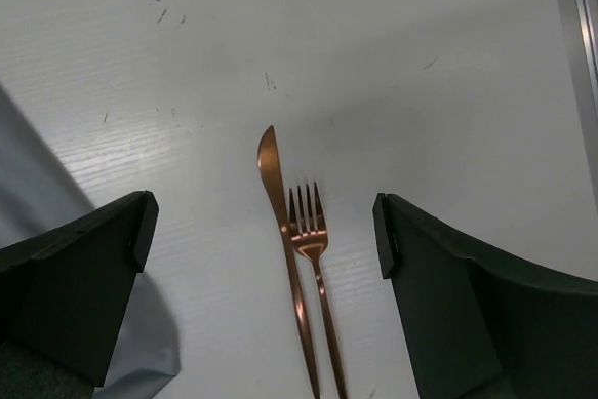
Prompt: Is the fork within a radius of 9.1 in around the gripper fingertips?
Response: Yes.

